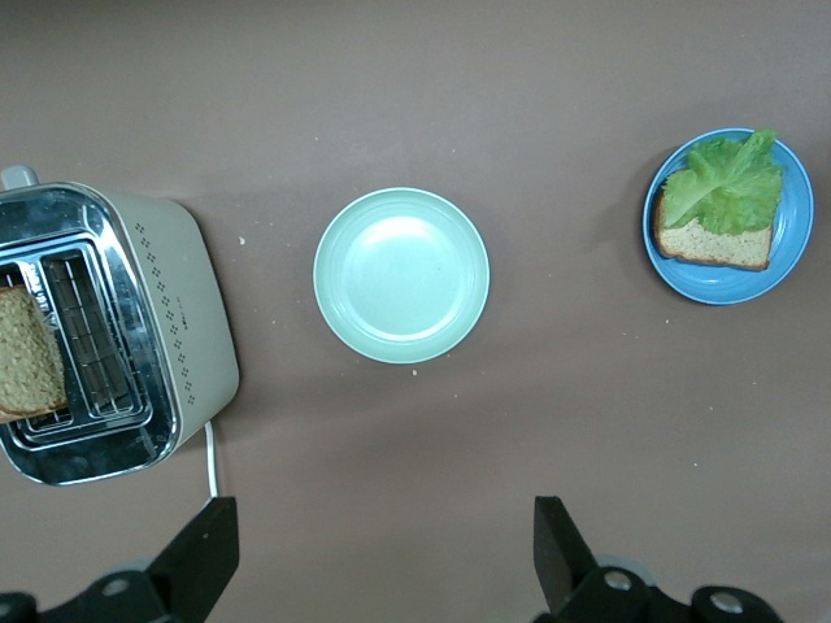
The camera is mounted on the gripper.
**Question:** Would telling the robot to swing its gripper leftward in the camera frame send it away from it or toward it, with respect to the toaster?
**Answer:** toward it

**Question:** Would the centre of the photo get closer to the toaster if the toaster were nudged slightly rightward?
**Answer:** yes

